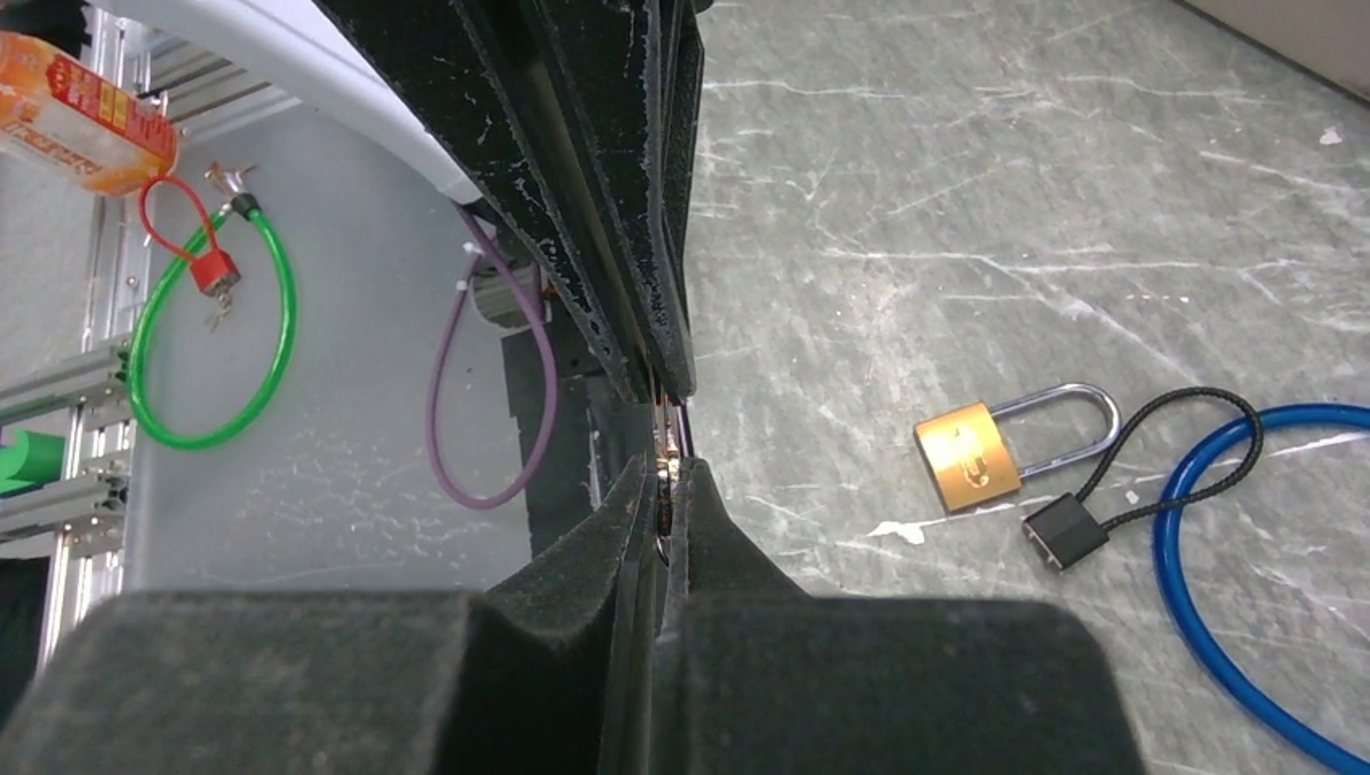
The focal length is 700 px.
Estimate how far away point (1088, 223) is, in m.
0.455
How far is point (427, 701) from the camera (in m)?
0.030
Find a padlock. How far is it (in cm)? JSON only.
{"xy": [978, 475], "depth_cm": 42.0}
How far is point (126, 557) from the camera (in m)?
0.596
